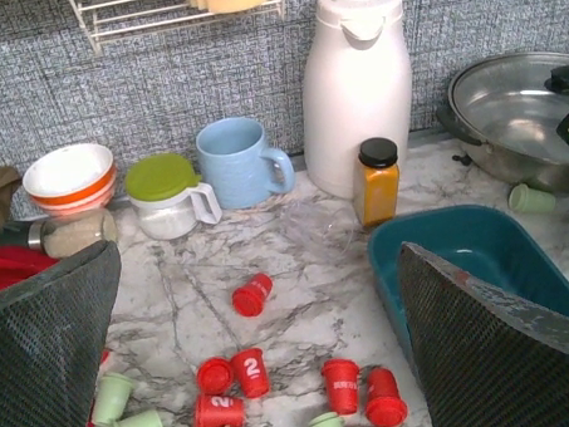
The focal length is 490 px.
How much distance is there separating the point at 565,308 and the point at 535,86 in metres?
0.40

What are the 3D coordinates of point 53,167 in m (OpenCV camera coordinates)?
(-0.310, -0.062, 0.641)

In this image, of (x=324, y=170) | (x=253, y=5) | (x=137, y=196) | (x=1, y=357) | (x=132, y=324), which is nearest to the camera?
(x=1, y=357)

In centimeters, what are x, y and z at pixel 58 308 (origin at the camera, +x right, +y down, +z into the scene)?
(-4.9, 2.1, 10.5)

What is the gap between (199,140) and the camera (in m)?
0.63

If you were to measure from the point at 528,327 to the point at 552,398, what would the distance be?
0.049 feet

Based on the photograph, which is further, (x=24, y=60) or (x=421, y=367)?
(x=24, y=60)

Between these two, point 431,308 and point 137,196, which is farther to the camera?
point 137,196

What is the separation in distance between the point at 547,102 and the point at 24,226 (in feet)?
2.44

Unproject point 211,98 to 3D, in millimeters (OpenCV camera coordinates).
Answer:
(-103, -161, 680)

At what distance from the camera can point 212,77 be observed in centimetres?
65.9

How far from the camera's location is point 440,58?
28.60 inches

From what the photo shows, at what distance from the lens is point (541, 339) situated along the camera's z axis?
0.262ft

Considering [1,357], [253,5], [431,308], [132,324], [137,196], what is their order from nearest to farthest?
[1,357] → [431,308] → [253,5] → [132,324] → [137,196]

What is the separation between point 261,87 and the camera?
0.69m

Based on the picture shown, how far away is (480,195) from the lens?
647mm

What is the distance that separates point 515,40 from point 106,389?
720 mm

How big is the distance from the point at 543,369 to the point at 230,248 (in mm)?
543

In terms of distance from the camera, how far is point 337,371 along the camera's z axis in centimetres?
45.1

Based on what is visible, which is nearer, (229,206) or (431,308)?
(431,308)

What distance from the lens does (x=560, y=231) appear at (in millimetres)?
595

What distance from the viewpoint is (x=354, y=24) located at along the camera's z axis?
0.50 m

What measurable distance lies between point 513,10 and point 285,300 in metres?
0.53
